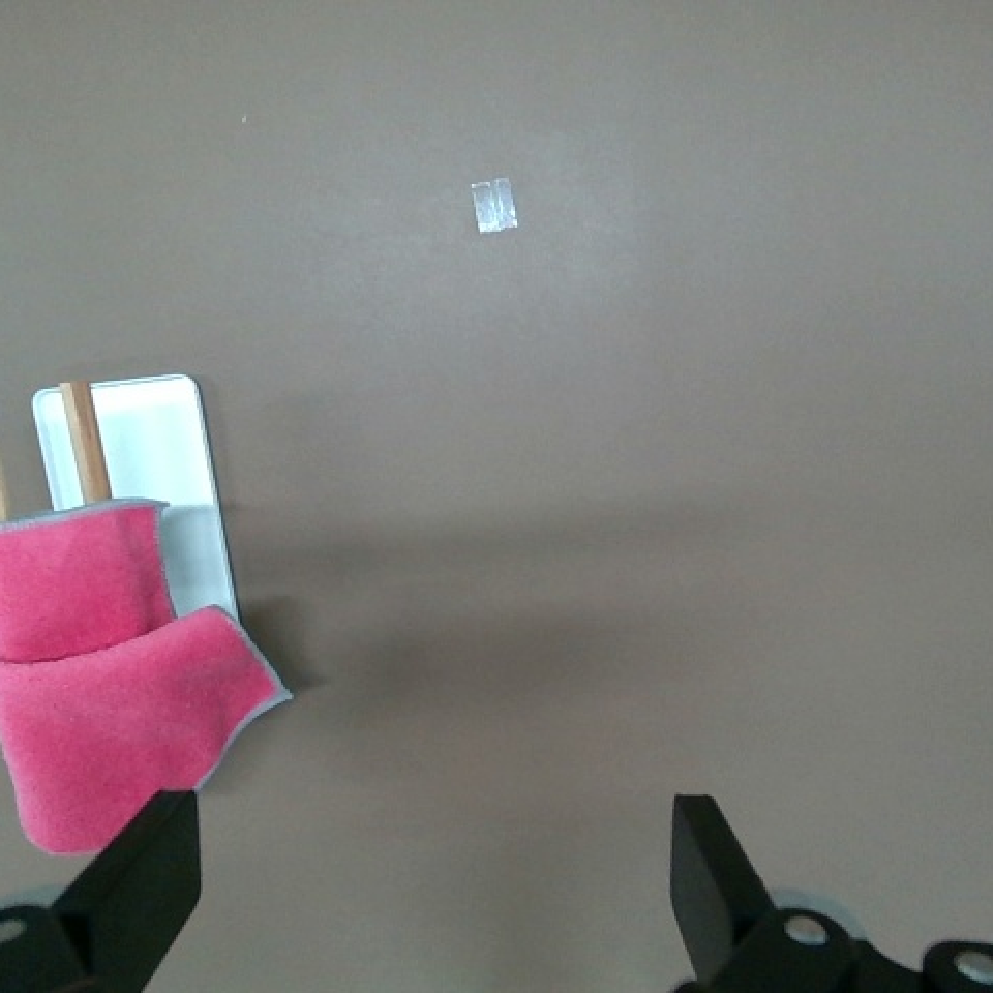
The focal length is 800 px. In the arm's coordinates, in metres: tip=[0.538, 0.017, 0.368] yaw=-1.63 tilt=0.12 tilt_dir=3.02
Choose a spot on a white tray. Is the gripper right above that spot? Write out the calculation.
White tray: at (149, 418)
Spot straight below the gripper: (478, 484)
Error right in the image ≈ -0.209 m
Error up in the image ≈ 0.048 m
Image right, in the arm's axes = (cos(yaw), sin(yaw)) = (cos(-1.63), sin(-1.63)) = (-0.059, -0.998)
Image up, in the arm's axes = (-sin(yaw), cos(yaw)) = (0.998, -0.059)
Move = error right × image right + error up × image up = -0.209 × (-0.059, -0.998) + 0.048 × (0.998, -0.059) = (0.060, 0.206) m
Goal = tip + move = (0.538, 0.017) + (0.060, 0.206) = (0.598, 0.223) m
Length of the move = √(0.060² + 0.206²) = 0.215 m
Lined up (within 0.02 m)? 0.215 ≥ 0.02, so no
